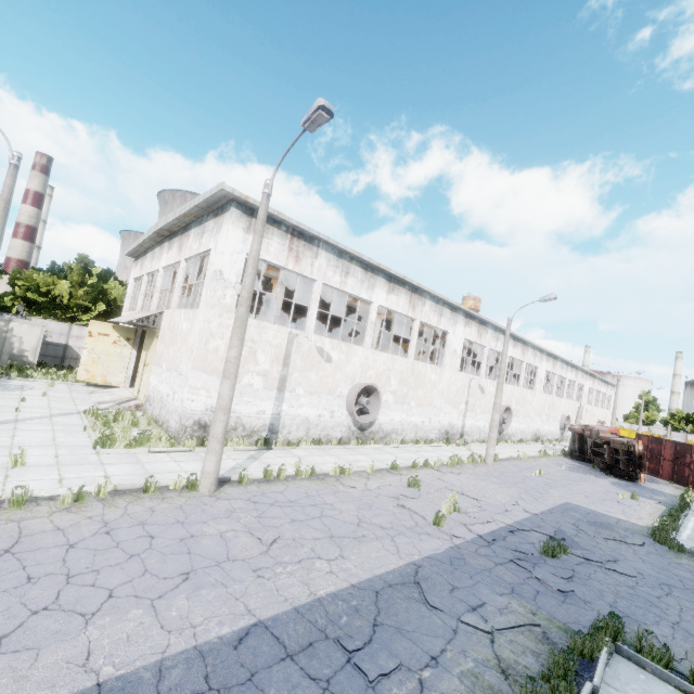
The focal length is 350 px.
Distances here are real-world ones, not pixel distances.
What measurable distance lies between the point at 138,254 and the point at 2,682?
1110 inches

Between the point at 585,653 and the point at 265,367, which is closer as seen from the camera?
the point at 585,653

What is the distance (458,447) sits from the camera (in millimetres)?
24891

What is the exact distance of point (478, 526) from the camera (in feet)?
34.4

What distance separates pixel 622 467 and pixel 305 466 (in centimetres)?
2338

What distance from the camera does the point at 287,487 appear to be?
10922mm

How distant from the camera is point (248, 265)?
9.85 metres

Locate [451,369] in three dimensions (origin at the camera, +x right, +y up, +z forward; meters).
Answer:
(7.68, -1.63, 25.47)

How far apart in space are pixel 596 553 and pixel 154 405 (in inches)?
709

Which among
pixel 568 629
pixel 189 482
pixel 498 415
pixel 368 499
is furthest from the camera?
pixel 498 415

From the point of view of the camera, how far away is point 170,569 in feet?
19.7

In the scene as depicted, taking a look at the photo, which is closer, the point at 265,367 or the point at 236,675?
the point at 236,675

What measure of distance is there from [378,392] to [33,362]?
24639 mm

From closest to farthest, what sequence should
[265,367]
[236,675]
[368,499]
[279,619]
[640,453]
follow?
[236,675], [279,619], [368,499], [265,367], [640,453]

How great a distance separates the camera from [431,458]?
63.3 feet

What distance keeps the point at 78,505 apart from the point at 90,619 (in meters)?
3.74

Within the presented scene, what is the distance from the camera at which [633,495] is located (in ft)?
58.8

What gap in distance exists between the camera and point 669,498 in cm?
2019

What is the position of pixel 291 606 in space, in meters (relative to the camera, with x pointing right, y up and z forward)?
(-0.91, -4.21, 5.63)

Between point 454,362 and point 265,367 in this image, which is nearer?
point 265,367

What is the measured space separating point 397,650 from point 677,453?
3222cm

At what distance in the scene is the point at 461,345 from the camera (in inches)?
1030

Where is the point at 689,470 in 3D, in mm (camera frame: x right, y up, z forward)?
(24802, -8923, 25156)
